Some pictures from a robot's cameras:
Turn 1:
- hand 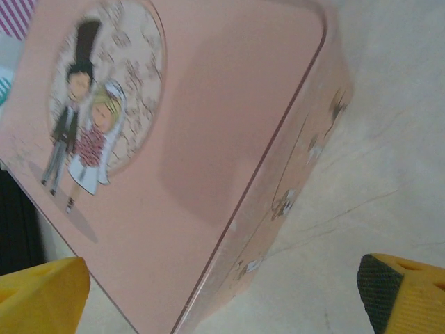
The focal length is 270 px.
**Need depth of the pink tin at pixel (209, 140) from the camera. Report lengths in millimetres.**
127 millimeters

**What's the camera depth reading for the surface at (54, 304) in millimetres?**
76 millimeters

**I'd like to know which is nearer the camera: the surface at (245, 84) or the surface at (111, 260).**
the surface at (245, 84)

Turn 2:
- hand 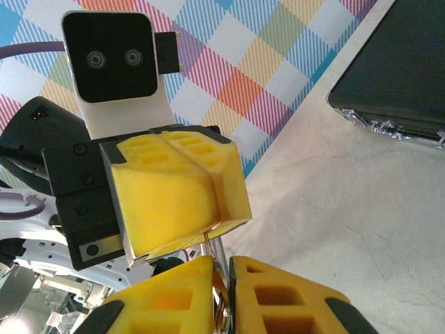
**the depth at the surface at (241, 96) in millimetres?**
691 millimeters

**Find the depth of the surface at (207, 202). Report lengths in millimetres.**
82 millimeters

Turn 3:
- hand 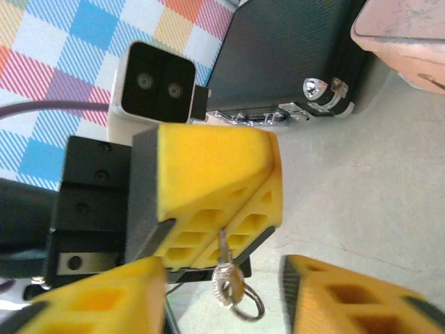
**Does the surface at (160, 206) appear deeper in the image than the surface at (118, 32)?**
no

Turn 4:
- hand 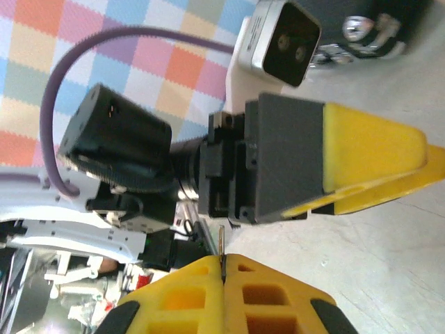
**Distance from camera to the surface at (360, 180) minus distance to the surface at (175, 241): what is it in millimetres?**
-474 millimeters

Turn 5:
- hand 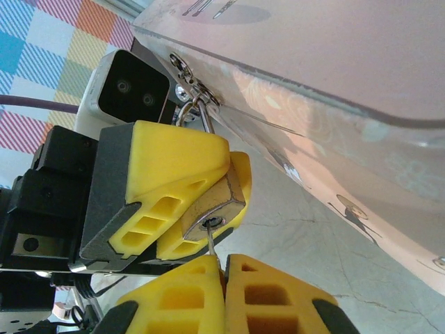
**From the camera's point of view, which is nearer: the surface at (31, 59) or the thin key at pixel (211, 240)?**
the thin key at pixel (211, 240)

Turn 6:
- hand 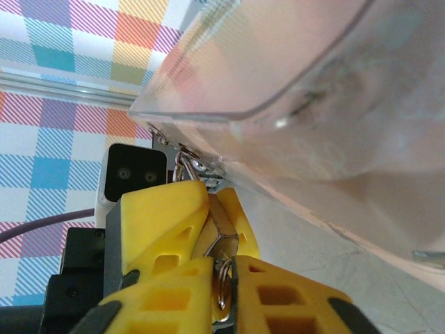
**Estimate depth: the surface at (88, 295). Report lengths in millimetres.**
133 millimeters

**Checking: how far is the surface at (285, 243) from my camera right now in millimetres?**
273 millimeters

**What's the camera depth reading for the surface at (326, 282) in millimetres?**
222 millimeters

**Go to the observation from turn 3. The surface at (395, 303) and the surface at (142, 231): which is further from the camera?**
the surface at (142, 231)

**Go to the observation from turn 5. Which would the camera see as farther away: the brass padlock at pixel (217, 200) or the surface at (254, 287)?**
the brass padlock at pixel (217, 200)

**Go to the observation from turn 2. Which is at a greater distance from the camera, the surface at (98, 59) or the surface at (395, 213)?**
the surface at (395, 213)

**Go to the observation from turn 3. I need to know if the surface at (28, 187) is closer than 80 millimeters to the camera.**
no

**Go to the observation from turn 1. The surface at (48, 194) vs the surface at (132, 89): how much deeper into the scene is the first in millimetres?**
40 millimeters

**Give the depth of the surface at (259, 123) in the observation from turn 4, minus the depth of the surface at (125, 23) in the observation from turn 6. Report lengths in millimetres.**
-443 millimeters

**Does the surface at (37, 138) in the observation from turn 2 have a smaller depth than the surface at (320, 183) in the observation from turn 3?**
yes

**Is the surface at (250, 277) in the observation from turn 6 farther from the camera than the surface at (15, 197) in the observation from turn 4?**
no

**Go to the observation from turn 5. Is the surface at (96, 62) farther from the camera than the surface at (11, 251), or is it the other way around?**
the surface at (96, 62)

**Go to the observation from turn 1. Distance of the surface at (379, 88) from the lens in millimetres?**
168 millimeters

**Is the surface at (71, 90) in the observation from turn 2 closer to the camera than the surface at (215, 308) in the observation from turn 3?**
no

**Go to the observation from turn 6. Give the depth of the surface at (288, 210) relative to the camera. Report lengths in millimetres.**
273 millimeters

